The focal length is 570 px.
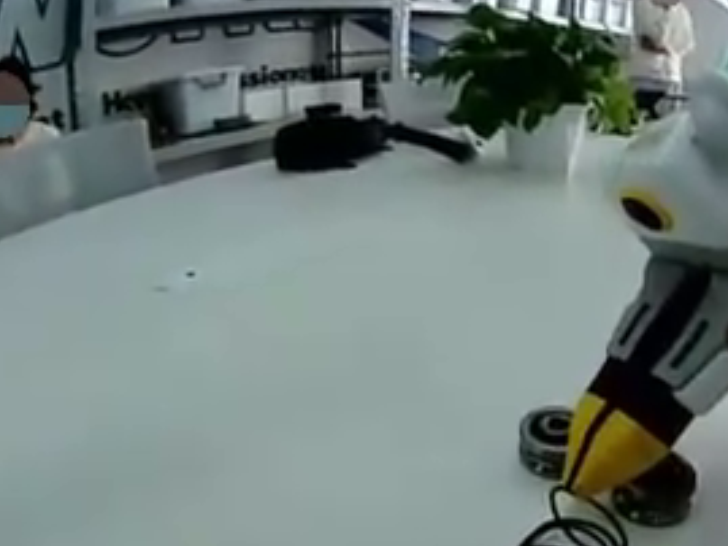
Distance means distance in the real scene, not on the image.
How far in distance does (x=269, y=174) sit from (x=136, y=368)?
0.754 m

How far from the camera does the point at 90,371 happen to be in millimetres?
447

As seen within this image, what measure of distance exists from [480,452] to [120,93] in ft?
8.902

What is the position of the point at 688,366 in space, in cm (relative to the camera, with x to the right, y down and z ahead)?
(13.6, 3.9, 21.2)

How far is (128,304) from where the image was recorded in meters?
0.572

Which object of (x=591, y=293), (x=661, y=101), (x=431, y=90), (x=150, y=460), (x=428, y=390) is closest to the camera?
(x=150, y=460)

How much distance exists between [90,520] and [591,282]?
456 millimetres

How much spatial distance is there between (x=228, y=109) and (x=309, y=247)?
198.8 centimetres

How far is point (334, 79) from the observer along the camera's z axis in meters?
3.015

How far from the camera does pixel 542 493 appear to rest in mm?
264

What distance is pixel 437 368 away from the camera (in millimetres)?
390

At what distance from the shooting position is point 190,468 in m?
0.318

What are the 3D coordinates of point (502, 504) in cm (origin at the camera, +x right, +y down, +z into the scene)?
(6.4, 11.5, 26.2)

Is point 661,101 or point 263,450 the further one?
point 661,101

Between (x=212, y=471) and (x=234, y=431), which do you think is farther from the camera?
(x=234, y=431)

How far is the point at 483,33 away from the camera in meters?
0.950

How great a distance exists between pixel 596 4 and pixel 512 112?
333.5 cm

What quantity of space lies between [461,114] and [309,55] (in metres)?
2.339

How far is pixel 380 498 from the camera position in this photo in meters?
0.278

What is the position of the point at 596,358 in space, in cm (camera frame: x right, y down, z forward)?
(16.4, 6.0, 37.8)

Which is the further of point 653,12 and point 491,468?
point 653,12

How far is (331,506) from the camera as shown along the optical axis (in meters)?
0.277

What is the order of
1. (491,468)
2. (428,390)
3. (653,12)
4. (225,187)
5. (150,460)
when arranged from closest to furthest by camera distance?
1. (491,468)
2. (150,460)
3. (428,390)
4. (225,187)
5. (653,12)
